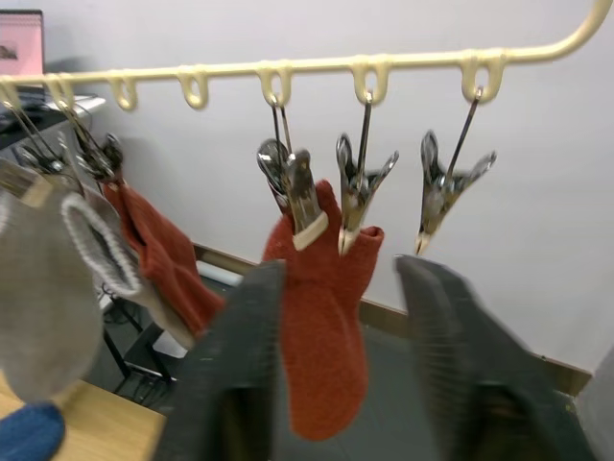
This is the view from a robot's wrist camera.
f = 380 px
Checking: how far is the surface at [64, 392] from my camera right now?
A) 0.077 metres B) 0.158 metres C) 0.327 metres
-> C) 0.327 metres
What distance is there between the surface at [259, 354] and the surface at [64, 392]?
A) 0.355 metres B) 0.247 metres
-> A) 0.355 metres
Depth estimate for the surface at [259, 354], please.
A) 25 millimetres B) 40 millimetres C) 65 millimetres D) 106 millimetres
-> C) 65 millimetres
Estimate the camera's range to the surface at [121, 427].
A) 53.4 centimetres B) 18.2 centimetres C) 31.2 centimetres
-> C) 31.2 centimetres
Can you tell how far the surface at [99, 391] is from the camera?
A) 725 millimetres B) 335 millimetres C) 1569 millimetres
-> B) 335 millimetres
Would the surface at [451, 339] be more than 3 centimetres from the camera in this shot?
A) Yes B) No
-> A) Yes
